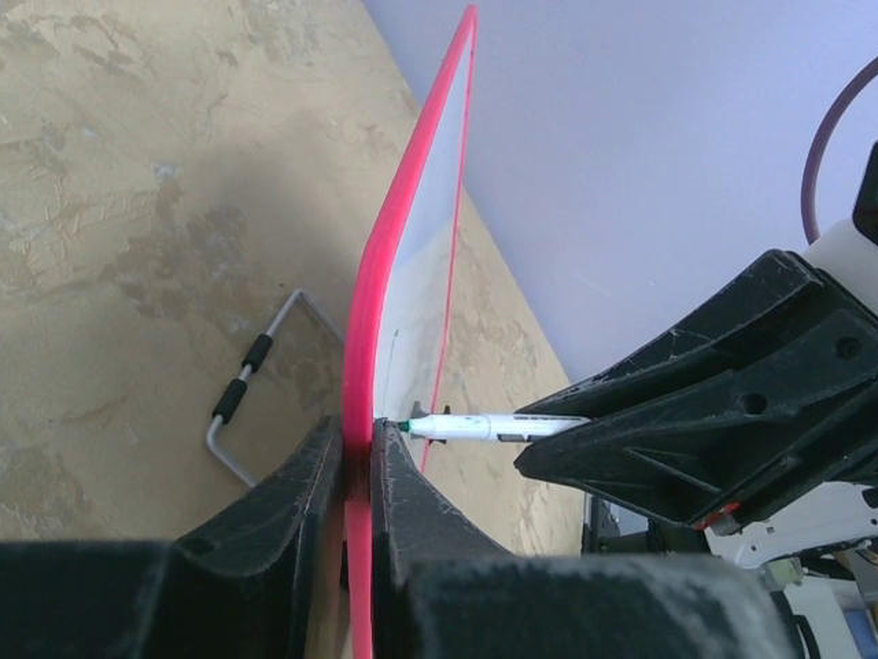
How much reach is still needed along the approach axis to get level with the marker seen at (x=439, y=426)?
About 2.7 cm.
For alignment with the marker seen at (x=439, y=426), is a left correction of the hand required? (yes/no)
No.
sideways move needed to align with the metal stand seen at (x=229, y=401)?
8.1 cm left.
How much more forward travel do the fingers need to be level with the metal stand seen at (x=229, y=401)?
About 11.1 cm.
